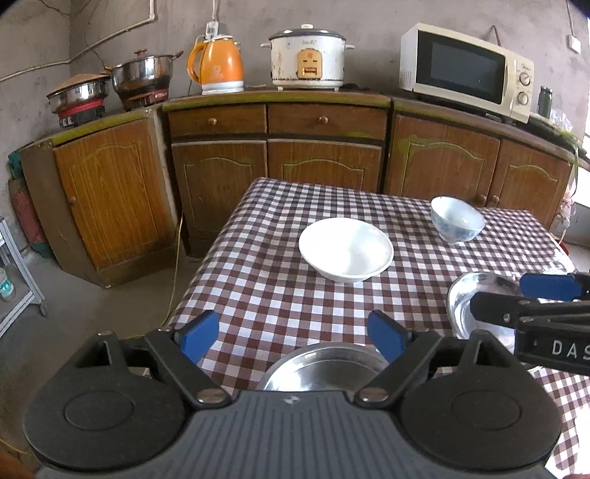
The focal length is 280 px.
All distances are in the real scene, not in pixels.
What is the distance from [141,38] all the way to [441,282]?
5.743 feet

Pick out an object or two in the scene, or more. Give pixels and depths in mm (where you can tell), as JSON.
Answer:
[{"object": "steel bowl", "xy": [325, 372], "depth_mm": 292}, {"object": "small blue-patterned bowl", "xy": [457, 224]}, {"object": "checked cloth", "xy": [258, 280], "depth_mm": 432}, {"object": "white bowl", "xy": [346, 249], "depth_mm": 479}]

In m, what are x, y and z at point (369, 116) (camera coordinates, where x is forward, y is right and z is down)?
(0.724, 0.222, -0.399)

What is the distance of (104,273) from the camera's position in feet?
3.134

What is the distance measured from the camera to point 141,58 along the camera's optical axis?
75.6cm

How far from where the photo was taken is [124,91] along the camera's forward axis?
2.697 ft

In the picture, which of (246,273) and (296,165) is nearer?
(246,273)

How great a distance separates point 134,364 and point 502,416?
0.384 ft

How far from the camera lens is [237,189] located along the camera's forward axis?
3.081 feet

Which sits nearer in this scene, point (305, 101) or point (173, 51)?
point (305, 101)

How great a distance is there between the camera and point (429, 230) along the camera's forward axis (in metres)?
0.556

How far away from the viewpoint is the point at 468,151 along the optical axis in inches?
27.33

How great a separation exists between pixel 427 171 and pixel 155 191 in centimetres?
95.8

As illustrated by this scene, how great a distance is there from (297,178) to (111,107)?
0.958 meters

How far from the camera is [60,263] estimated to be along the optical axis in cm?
103.5

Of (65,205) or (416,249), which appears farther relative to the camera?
(65,205)

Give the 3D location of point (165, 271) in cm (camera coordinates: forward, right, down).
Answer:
(110.4, -55.7, 8.6)

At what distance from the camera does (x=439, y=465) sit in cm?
3.5
